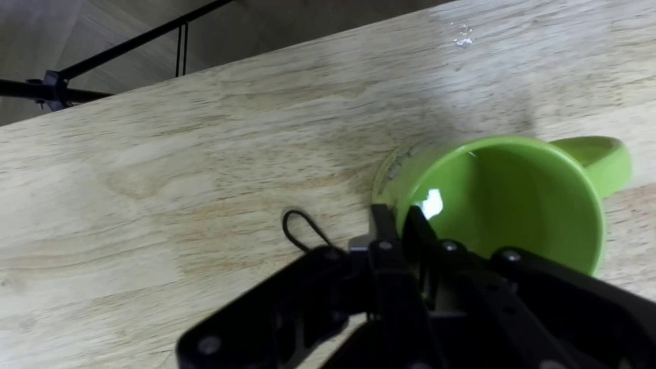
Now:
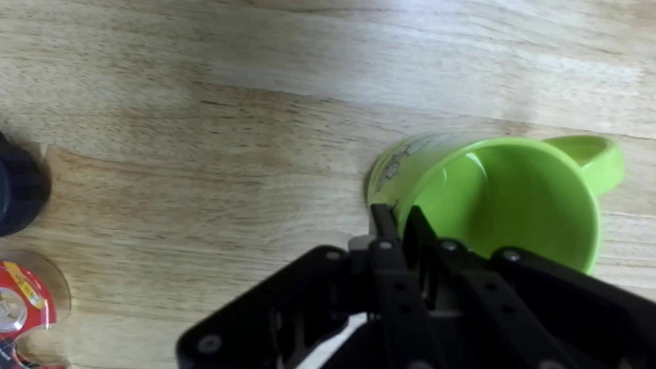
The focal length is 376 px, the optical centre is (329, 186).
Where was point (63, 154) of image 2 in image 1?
hidden
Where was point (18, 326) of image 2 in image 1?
out of view
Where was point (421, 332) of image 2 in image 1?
on the gripper
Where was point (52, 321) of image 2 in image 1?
out of view
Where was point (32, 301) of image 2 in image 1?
out of view
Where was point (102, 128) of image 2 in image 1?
hidden
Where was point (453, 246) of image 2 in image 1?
on the gripper
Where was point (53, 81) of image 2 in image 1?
hidden
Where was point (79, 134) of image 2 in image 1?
hidden
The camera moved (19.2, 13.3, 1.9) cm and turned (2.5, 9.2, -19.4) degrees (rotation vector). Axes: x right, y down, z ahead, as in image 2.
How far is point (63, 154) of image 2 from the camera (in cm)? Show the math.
In image 1: hidden, so can't triangulate
Depth by eye ≈ 24.5 cm
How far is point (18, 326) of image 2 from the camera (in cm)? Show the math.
In image 1: out of view, so can't triangulate
Depth by eye ≈ 24.1 cm
